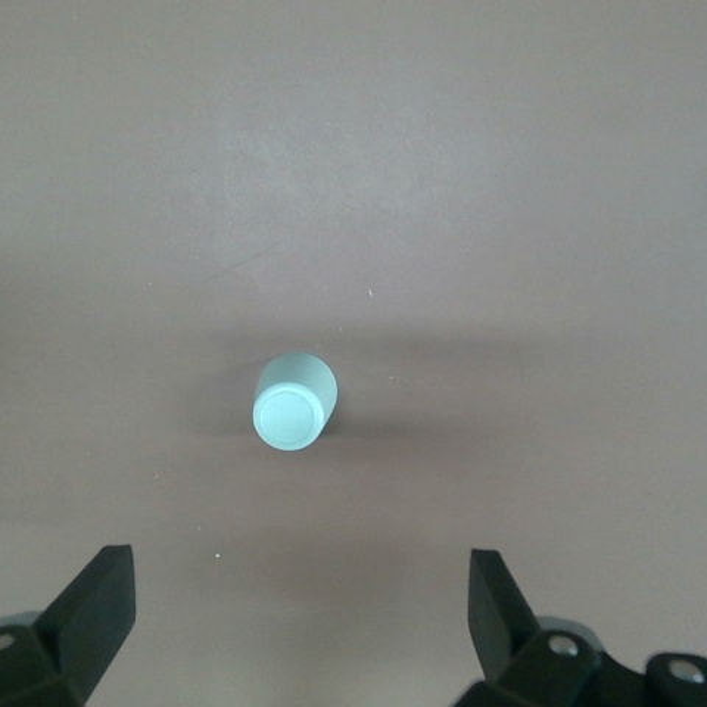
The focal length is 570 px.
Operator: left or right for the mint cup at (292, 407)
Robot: left
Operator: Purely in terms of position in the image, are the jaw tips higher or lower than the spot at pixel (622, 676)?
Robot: Higher.
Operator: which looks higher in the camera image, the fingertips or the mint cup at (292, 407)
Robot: The mint cup at (292, 407).
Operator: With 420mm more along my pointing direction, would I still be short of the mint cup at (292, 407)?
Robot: No.
